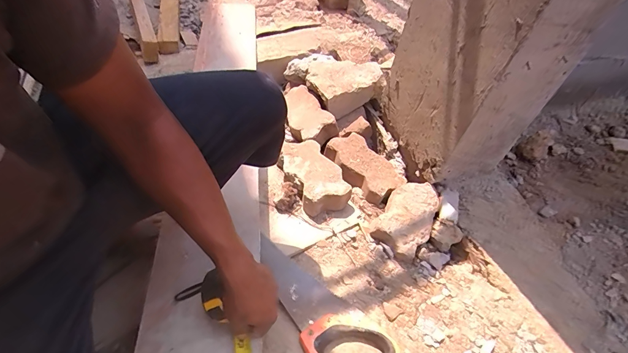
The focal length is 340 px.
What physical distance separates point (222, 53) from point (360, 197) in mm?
601

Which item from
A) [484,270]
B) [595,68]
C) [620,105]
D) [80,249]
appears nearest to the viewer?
[80,249]

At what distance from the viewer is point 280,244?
2.380ft

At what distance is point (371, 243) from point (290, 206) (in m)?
0.201

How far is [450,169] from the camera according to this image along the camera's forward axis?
0.752 meters

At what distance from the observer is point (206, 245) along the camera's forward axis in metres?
0.415

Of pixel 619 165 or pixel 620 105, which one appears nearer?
pixel 619 165

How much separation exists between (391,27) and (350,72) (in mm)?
336

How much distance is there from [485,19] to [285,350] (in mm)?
636

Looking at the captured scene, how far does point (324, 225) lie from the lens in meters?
0.768

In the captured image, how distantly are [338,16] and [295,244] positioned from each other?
35.15 inches

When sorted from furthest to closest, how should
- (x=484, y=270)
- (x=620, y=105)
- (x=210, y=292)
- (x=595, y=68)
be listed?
(x=620, y=105) > (x=595, y=68) > (x=484, y=270) > (x=210, y=292)

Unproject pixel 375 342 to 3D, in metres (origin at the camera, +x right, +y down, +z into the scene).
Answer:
(0.103, 0.280, 0.578)

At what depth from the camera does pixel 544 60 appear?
0.526m

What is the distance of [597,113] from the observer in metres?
0.952

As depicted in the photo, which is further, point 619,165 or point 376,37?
point 376,37

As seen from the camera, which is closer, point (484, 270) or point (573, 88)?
point (484, 270)

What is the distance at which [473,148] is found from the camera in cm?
72.3

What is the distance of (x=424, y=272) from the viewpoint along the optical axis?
732 mm

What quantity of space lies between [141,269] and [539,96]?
779mm

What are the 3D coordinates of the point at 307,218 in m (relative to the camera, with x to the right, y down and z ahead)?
(-0.015, 0.095, 0.777)

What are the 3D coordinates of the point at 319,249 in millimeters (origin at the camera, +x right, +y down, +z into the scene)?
(12, 155, 731)

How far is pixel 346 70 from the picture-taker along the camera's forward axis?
955 mm
